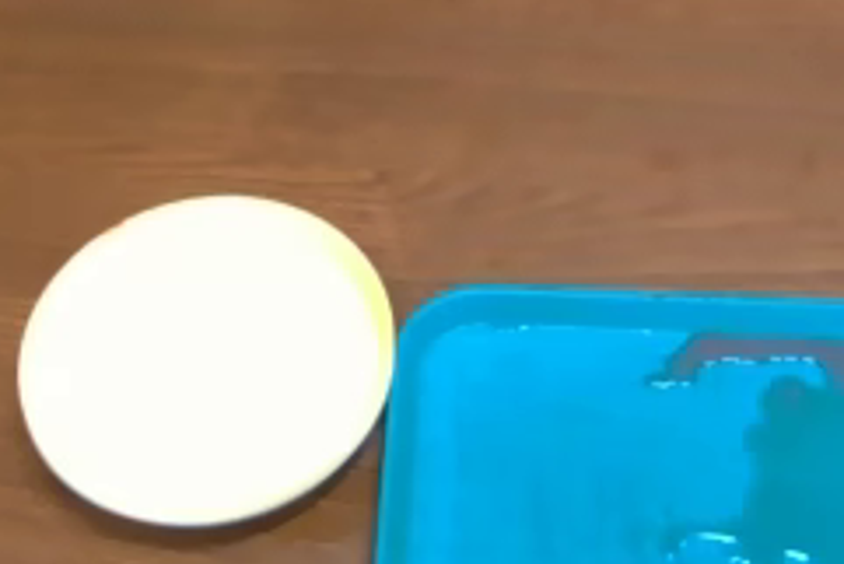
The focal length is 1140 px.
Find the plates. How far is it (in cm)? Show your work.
Pixel: (204, 359)
Edge pixels: (19, 362), (393, 362)
Span in pixels = 393 - 19 = 374 px
True span: about 18.8 cm
Distance from the camera = focal length * true span / span in pixels = 1140 * 18.8 / 374 = 57.3 cm
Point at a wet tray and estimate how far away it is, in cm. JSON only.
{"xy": [513, 488], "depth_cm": 54.4}
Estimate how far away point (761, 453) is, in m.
0.56
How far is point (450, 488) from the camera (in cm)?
54.4
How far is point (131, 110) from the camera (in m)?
0.73
